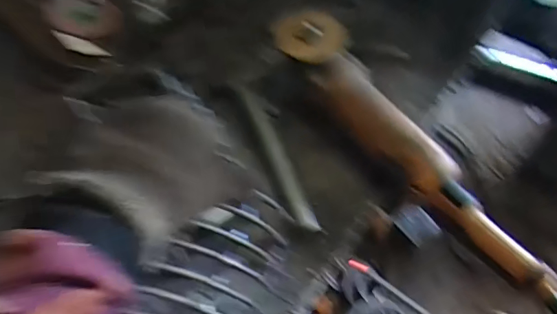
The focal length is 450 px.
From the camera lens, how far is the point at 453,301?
1232 millimetres

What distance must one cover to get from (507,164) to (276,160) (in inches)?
47.37

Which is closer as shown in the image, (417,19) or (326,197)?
(326,197)

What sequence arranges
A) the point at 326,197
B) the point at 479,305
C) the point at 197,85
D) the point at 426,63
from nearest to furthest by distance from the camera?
the point at 326,197 → the point at 197,85 → the point at 426,63 → the point at 479,305

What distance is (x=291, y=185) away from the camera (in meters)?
0.48

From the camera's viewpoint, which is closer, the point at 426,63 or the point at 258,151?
the point at 258,151

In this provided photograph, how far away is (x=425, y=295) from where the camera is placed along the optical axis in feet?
4.21

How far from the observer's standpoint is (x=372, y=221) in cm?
135.4

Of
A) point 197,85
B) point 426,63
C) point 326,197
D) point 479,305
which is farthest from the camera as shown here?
point 479,305

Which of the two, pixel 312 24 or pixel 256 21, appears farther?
pixel 256 21

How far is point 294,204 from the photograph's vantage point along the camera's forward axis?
1.529 ft

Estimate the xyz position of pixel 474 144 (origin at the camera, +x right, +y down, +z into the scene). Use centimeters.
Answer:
(65.9, -4.0, 152.4)

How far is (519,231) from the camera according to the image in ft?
4.72

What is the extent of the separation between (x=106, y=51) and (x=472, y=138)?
1.29m

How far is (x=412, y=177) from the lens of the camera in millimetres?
447

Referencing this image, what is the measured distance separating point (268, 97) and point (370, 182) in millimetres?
172

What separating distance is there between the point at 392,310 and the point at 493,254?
84.4cm

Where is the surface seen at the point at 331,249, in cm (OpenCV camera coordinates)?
(5.3, 9.2, 45.0)

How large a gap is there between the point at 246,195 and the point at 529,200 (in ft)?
4.27

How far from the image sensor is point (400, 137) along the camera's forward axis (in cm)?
45.2

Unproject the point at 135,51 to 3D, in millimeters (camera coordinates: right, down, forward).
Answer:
(-191, -140, 608)

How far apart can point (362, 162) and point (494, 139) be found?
3.876 feet

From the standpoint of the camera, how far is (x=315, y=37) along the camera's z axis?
1.676 ft
